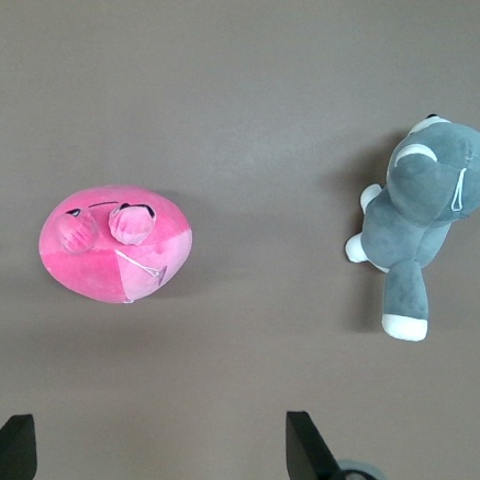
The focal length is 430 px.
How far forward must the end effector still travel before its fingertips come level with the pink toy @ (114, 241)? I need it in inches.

About 12.3 inches

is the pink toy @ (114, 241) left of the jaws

Yep

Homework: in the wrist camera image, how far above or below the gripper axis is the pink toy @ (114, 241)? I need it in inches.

Up 2.0 inches

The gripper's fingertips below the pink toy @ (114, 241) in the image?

Yep

